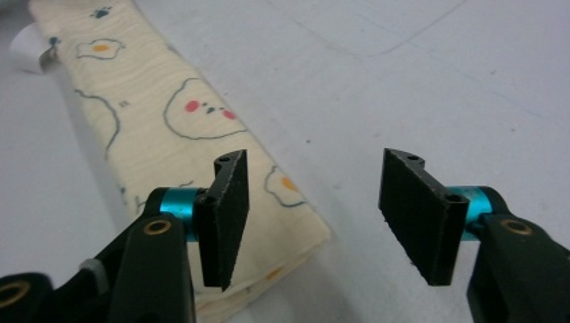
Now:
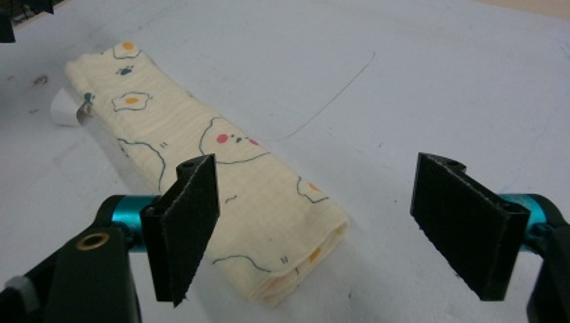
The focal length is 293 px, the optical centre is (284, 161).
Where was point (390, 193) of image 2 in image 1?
[507, 121]
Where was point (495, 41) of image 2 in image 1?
out of view
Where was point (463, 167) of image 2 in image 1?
on the gripper
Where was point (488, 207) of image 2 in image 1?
on the gripper
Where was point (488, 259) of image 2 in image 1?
on the gripper
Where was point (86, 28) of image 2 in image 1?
out of view
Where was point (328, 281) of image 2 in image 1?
hidden
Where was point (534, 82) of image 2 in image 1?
out of view
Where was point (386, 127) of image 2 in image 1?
[502, 55]
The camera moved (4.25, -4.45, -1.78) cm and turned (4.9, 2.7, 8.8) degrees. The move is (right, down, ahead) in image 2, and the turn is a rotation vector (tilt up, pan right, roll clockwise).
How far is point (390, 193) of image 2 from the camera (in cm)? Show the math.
Same point in image 1: (507, 121)
Lens distortion: small
Without the rotation = (507, 121) rotated by (-4.9, -2.7, -8.8) degrees = (477, 116)
Shift in x = 477 - 390 = 87 px
Pixels from centre = 477 - 284 = 193 px
Depth = (focal length · move right - pixels from centre · move ahead) / shift = (293 · 4.25 - 193 · (-1.78)) / 87 = (1245.25 - (-343.54)) / 87 = 1588.79 / 87 = 18.3 cm
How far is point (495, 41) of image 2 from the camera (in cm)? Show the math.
Same point in image 1: out of view, so can't triangulate
Depth ≈ 23.9 cm
